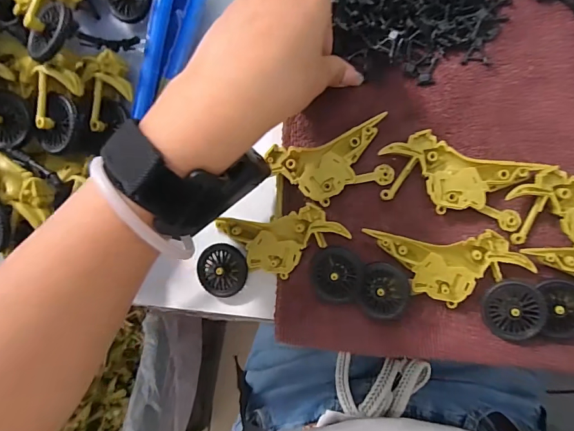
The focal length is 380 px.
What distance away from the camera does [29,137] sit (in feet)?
0.914

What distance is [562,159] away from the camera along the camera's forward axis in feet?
0.754

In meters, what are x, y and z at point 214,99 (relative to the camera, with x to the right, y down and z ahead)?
(-0.032, -0.054, 0.183)

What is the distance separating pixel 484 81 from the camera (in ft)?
0.805

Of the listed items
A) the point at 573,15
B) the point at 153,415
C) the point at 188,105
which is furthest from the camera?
the point at 153,415

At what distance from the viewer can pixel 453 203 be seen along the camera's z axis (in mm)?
241

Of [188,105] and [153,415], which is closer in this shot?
[188,105]

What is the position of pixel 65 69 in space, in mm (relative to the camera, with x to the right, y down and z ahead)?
(-138, -95, 266)

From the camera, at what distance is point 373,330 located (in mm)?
257

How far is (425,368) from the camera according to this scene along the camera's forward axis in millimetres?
368

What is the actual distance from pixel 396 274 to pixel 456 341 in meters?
0.059

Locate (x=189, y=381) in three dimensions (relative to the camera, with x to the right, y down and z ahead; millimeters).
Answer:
(-187, 333, 842)

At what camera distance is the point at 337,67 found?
252 millimetres

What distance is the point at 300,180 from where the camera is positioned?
0.270m

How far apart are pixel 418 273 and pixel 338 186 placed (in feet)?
0.264

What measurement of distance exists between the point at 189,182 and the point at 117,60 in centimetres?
15.1

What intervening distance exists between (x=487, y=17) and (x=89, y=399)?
41.43 inches

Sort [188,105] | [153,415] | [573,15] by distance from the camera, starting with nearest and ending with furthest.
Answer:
[188,105] < [573,15] < [153,415]

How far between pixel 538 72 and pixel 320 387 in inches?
13.49

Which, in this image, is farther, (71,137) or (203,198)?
(71,137)

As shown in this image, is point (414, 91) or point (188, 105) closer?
point (188, 105)

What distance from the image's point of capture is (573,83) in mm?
230

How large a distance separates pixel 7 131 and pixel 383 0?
264mm
